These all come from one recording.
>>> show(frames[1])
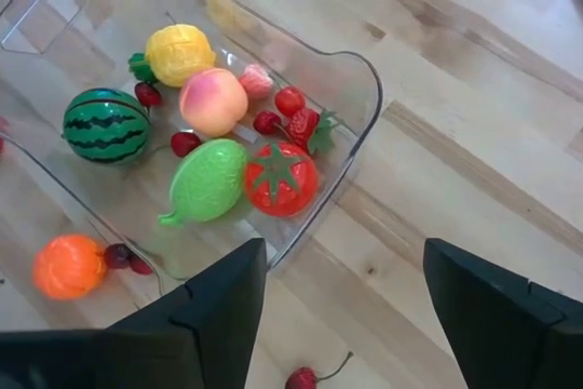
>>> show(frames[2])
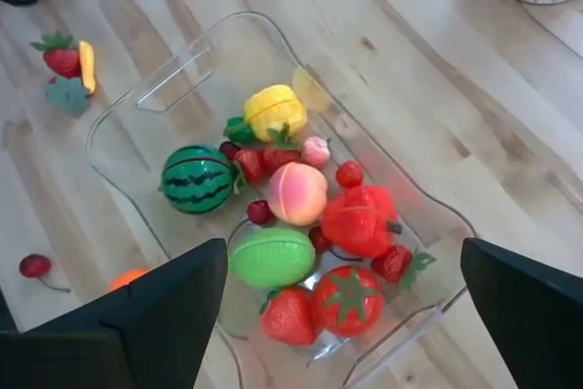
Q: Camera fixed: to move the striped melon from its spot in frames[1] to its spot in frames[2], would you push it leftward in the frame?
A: no
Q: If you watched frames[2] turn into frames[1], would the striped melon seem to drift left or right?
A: left
